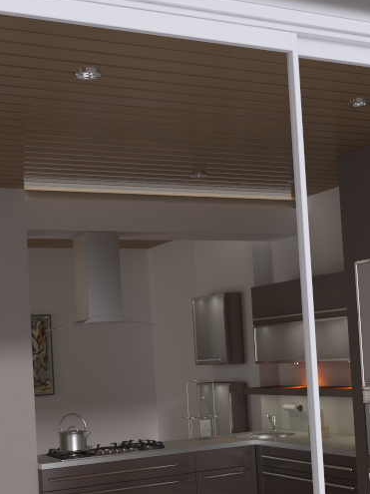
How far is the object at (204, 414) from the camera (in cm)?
668.7
